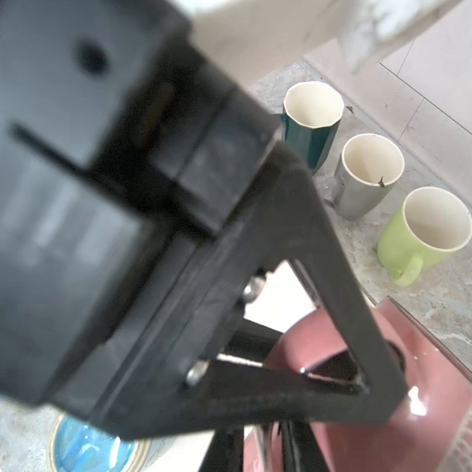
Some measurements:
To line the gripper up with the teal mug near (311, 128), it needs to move 2.8in right.
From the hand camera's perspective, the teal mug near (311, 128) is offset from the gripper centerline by 2.6in up.
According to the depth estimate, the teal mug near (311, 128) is 14.3in from the camera.
